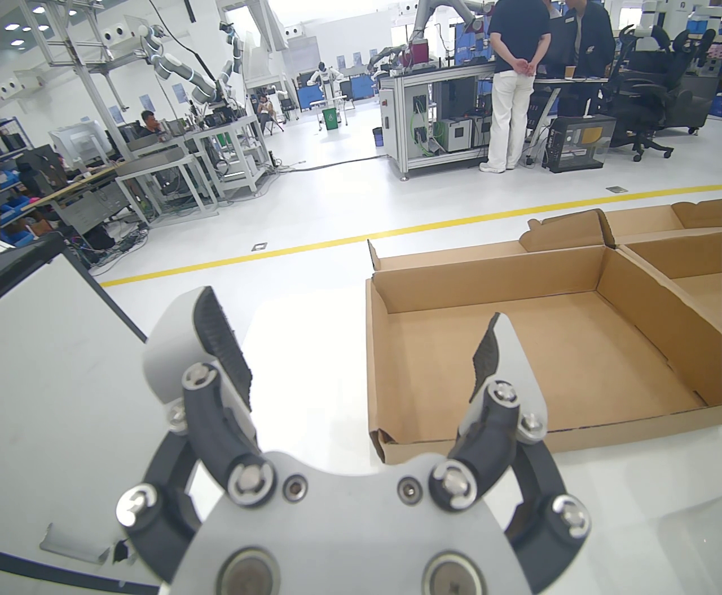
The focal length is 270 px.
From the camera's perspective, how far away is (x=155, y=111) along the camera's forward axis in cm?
410.7

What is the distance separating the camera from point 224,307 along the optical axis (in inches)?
70.91

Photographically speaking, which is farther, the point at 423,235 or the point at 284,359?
the point at 423,235

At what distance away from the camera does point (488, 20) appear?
7.812 ft

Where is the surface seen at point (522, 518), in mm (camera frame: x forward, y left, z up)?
(67, -45, -57)

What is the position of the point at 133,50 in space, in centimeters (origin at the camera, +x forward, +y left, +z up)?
(276.6, 251.2, 287.5)

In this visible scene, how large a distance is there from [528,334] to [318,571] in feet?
1.177

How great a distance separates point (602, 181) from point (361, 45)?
14.818 feet

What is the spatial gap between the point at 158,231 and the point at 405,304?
372.8cm

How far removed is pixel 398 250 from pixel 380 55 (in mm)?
3133

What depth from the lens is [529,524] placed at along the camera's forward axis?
0.062 meters

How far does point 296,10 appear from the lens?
169.85 inches

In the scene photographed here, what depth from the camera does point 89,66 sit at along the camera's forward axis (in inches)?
107.33

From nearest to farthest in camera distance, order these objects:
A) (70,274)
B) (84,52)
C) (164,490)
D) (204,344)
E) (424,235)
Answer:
1. (164,490)
2. (204,344)
3. (70,274)
4. (424,235)
5. (84,52)

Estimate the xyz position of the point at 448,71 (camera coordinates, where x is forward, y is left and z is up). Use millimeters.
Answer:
(2382, -889, 2131)

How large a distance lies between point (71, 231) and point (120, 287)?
1.176 meters

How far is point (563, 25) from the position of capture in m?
2.058

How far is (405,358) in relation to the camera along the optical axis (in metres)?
0.331

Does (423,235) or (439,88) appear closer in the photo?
(423,235)

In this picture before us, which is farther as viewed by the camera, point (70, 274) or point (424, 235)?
point (424, 235)

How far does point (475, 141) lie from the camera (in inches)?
110.40

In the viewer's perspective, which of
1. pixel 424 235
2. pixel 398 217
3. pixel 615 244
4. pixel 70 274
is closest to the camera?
pixel 615 244

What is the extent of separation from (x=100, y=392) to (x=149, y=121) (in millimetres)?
5283
